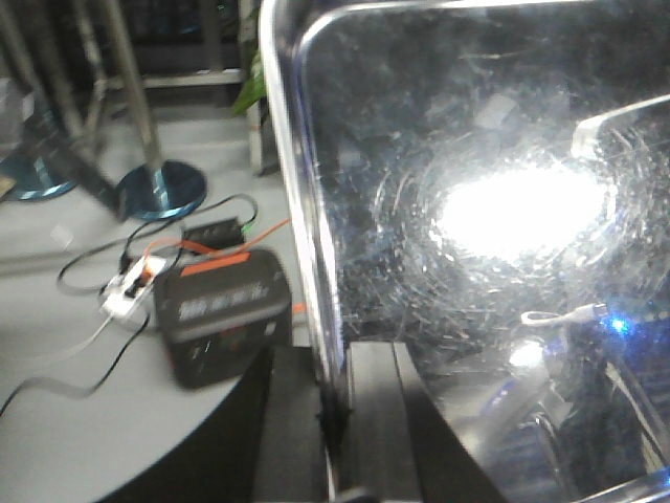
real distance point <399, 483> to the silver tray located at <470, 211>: 4.7 in
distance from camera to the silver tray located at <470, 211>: 7.0 in
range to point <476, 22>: 7.1 in
